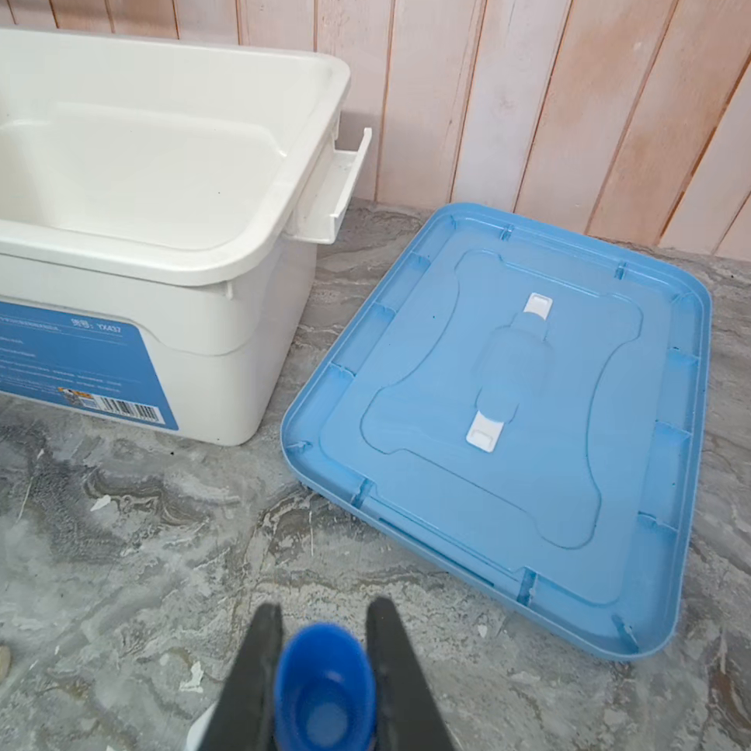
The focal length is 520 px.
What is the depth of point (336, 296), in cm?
46.1
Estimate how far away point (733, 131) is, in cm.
43.1
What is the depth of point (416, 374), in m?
0.39
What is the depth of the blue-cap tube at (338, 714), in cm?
6.6
